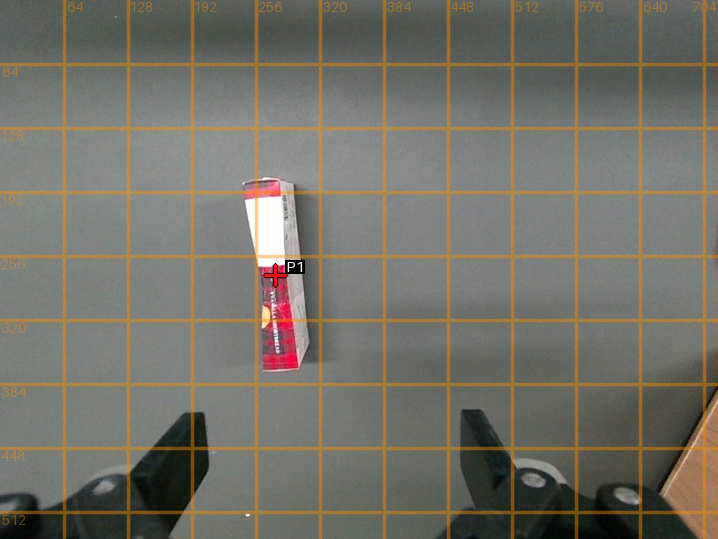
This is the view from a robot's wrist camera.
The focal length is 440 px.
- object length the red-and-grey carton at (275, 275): 215 mm
